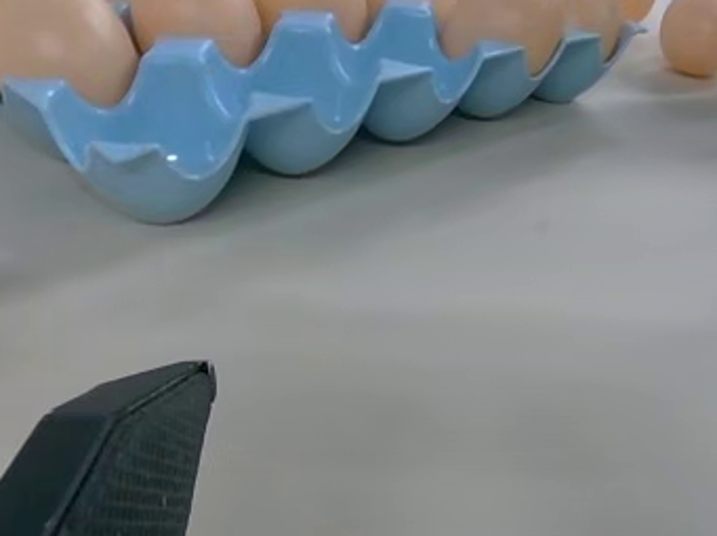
The depth at the spot at pixel (501,165) is 27.9 centimetres.
The vector from the spot at pixel (125,295) to the spot at pixel (501,165) has a length of 13.6 centimetres.
In this image, the depth of the spot at pixel (125,295) is roughly 20.0 centimetres.
The camera is separated from the spot at pixel (76,282) by 20.4 centimetres.
Along the optical axis, the spot at pixel (326,24) lies beyond the spot at pixel (53,87) by 4.5 centimetres.
